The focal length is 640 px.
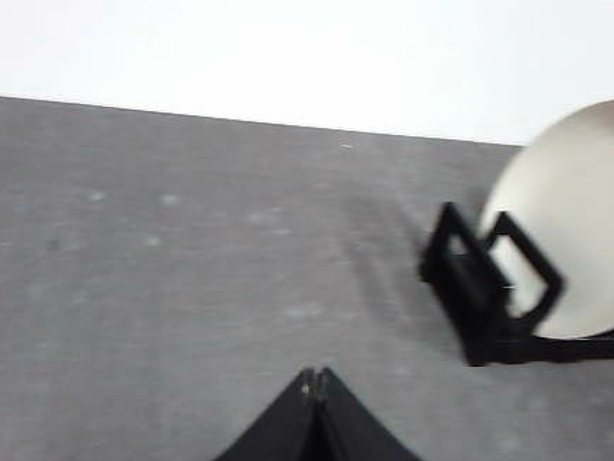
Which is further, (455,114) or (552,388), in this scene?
(455,114)

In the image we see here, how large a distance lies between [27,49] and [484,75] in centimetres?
53.6

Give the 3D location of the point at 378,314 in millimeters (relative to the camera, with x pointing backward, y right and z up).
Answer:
(-519, 59, -69)

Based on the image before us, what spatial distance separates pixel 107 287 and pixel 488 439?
0.296m

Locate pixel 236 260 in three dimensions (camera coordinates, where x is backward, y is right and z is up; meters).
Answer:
(-0.542, -0.060, -0.026)

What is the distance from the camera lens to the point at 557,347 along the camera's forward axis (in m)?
0.503

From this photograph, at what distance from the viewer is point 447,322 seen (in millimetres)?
528

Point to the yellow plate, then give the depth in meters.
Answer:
(600, 211), 0.527 meters

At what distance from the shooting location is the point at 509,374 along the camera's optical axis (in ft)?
1.605

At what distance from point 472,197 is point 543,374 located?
0.277 m

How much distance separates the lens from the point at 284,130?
78.4cm

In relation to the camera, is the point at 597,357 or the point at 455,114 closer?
the point at 597,357

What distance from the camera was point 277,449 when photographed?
9.4 centimetres

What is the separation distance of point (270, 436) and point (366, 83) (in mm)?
733

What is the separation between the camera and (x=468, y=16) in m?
0.771

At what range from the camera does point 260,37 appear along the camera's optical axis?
735mm

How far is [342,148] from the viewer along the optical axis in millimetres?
773
